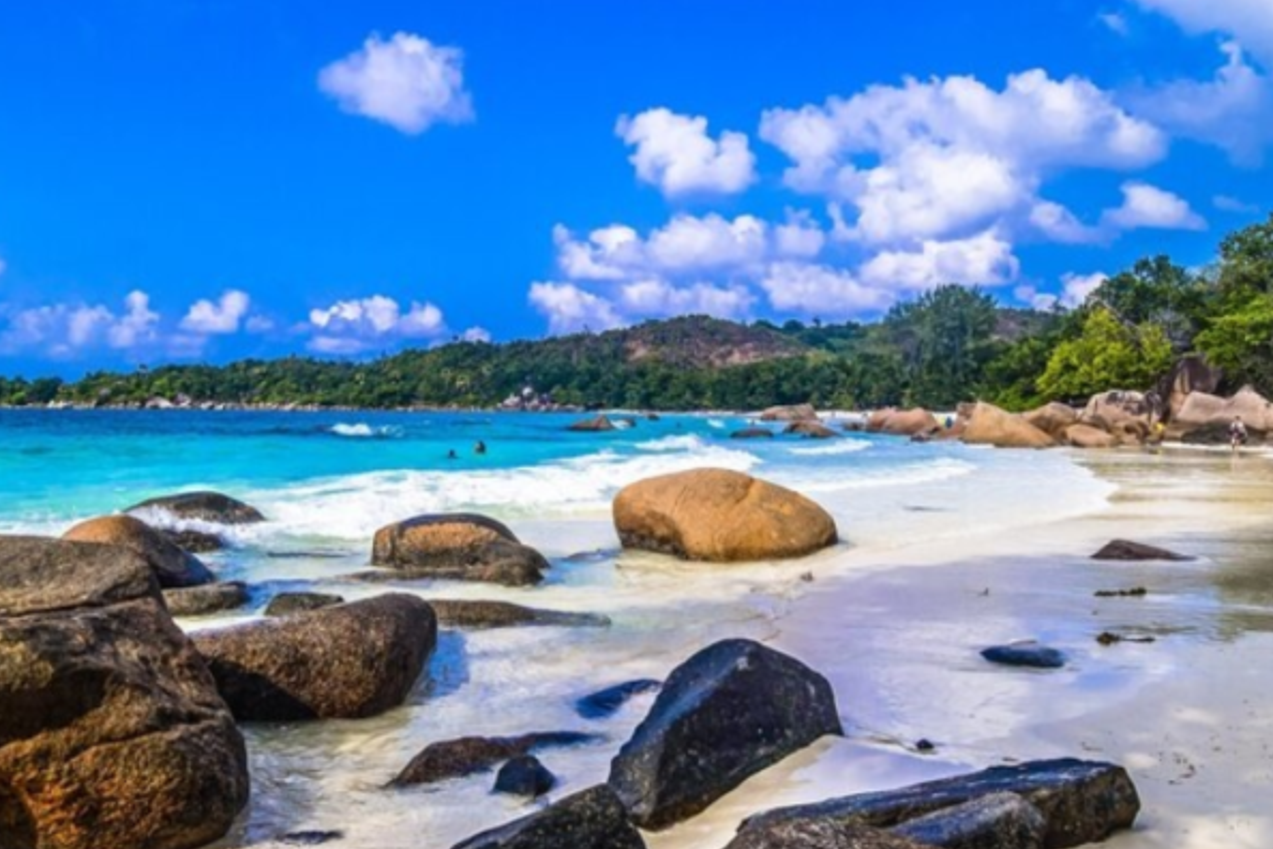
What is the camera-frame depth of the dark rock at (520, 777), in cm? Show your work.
Edges: (493, 781), (557, 781)
Physical size across the line of sight ≈ 33.1 cm
Apparent size = 557 - 493 = 64 px
Focal length ≈ 1040 px
Depth = focal length · physical size / apparent size = 1040 · 33.1 / 64 = 537.9 cm
